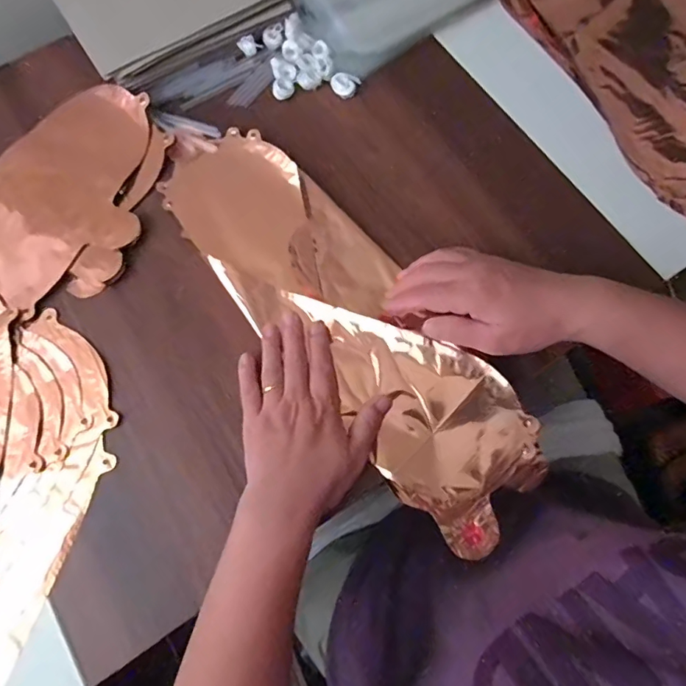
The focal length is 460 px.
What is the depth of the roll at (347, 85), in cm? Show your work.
Endpoints: (330, 78), (356, 92)
Real size ≈ 3.0 cm
Apparent size = √((356 − 330)² + (92 − 78)²) = 30 px
Depth = focal length × real size ÷ apparent size = 460 × 3.0 ÷ 30 = 46.0 cm
